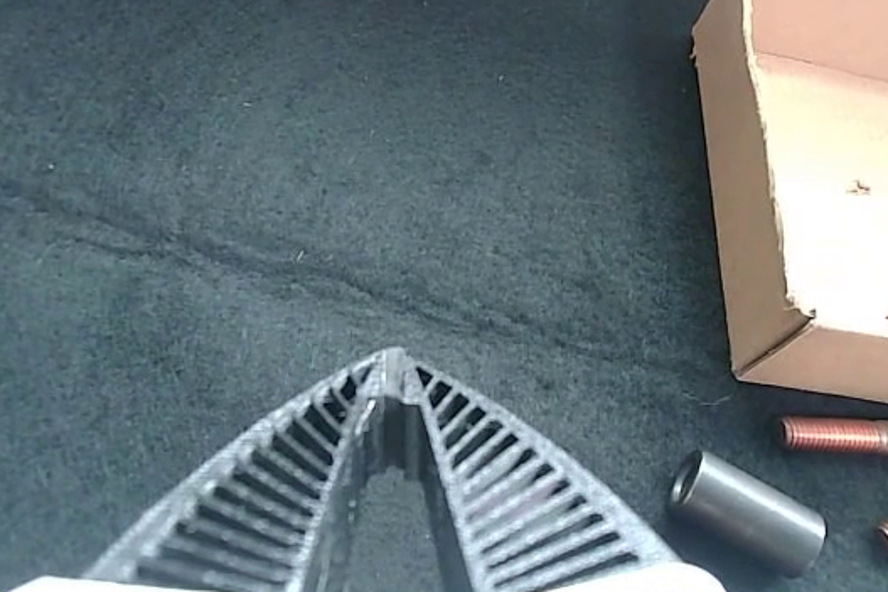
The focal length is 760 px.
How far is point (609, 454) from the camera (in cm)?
18.3
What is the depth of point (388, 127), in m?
0.22
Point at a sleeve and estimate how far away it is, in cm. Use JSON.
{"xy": [748, 508], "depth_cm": 16.6}
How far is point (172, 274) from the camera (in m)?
0.18
